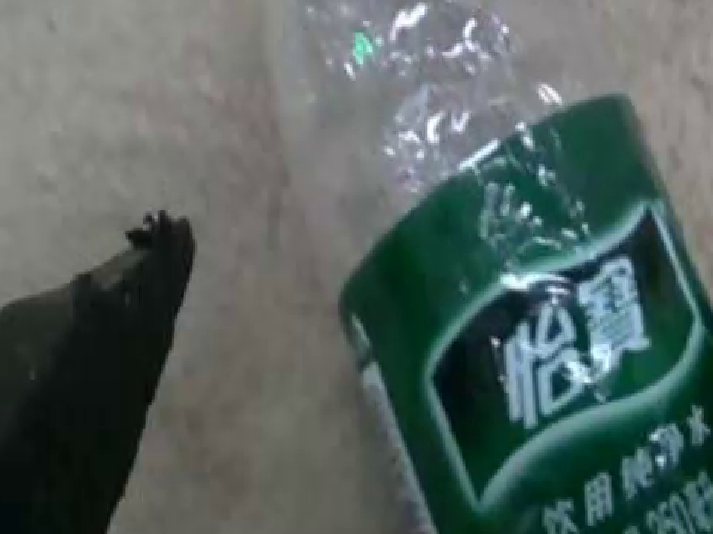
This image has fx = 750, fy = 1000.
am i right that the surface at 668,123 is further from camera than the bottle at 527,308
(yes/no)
yes
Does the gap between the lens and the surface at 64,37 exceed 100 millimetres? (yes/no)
yes
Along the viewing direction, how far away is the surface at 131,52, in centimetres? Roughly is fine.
16
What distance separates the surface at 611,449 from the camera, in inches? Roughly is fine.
4
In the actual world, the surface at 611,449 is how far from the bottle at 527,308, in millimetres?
17
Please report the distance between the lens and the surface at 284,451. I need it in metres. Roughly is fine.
0.14
